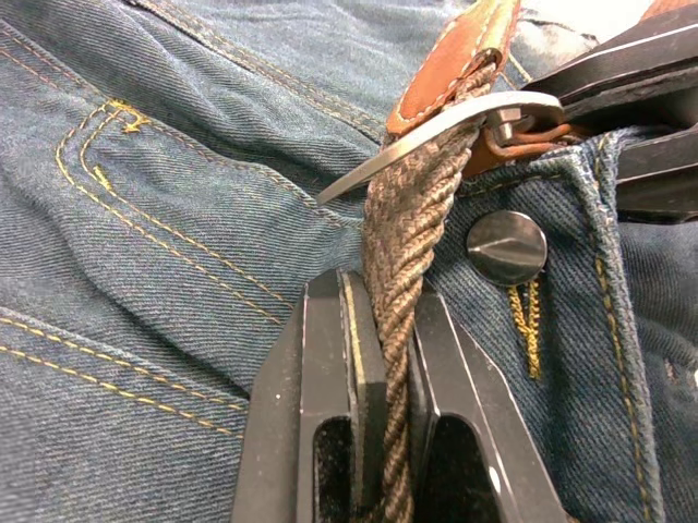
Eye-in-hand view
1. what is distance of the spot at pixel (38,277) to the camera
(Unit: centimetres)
9.0 centimetres from the camera.
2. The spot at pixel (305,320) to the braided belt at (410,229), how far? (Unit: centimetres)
Somewhere around 2.2 centimetres.
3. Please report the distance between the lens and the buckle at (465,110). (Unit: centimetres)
The buckle at (465,110) sits about 6.8 centimetres away.
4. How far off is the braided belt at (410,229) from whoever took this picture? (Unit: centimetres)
Its depth is about 7.0 centimetres.
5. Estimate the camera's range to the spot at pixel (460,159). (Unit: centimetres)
7.0 centimetres.
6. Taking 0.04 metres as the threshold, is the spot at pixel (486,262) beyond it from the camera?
yes
